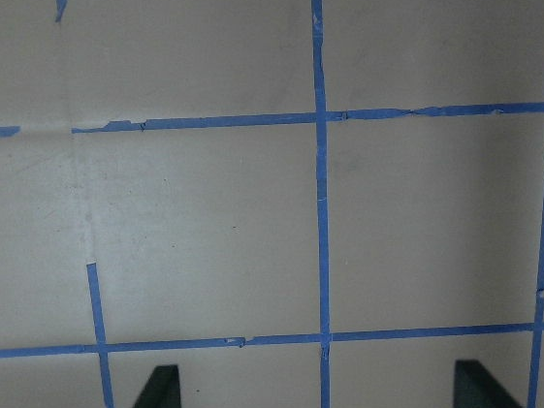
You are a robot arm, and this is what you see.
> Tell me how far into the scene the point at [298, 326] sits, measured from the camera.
495 millimetres
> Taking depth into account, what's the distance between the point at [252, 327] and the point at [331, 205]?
159 millimetres
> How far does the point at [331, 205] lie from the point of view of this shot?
471 millimetres
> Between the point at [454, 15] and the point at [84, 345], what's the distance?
517 millimetres
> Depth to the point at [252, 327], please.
495 millimetres
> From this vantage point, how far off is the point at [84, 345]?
499 millimetres
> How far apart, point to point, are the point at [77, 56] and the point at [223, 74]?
143 millimetres
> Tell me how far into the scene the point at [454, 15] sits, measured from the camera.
438 millimetres
